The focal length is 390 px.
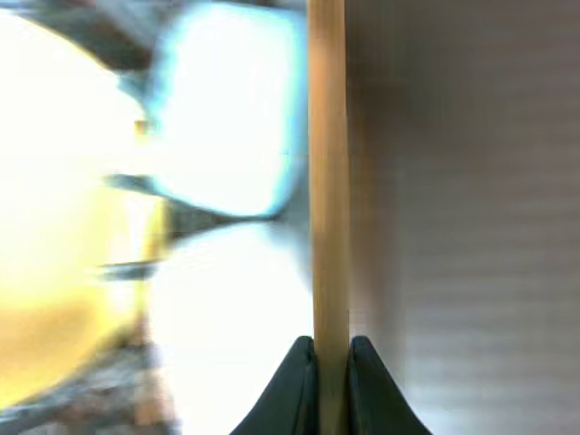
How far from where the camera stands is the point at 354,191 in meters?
0.280

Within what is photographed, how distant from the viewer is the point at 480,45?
270 mm

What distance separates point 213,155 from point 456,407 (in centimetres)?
22.8

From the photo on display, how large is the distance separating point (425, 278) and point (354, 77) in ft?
0.507

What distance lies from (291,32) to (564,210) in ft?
0.704

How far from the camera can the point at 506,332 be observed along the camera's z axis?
0.253m

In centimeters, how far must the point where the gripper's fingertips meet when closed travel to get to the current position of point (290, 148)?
11.6

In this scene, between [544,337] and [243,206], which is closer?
[243,206]

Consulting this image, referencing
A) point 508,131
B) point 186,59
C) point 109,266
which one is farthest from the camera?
point 508,131

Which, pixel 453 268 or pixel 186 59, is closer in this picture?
pixel 186 59

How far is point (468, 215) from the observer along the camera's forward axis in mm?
263

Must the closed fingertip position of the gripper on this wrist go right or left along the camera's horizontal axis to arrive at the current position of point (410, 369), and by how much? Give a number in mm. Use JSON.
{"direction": "right", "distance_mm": 75}

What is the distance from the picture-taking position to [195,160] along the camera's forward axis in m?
0.194

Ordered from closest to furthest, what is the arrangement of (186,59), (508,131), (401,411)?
(401,411), (186,59), (508,131)

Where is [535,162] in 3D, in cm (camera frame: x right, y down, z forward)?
(17.1, -3.8, 25.6)

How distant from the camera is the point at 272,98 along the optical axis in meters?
0.185

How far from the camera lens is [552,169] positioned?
9.98 inches

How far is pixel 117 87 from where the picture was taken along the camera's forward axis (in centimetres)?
23.1

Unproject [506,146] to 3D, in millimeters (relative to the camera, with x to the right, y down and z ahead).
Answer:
(152, -50, 261)

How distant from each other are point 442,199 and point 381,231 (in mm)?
49

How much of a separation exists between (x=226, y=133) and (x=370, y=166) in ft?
0.414

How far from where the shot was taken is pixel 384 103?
280 mm

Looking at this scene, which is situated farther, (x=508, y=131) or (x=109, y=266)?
(x=508, y=131)

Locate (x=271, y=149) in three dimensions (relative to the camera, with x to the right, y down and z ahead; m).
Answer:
(-0.008, -0.032, 0.189)

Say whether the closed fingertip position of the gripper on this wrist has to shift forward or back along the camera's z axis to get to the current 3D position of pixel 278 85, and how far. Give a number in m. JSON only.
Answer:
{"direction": "forward", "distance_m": 0.090}

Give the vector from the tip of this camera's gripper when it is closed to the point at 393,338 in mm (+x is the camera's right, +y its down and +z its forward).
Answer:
(63, 51, 173)

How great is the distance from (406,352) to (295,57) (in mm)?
203
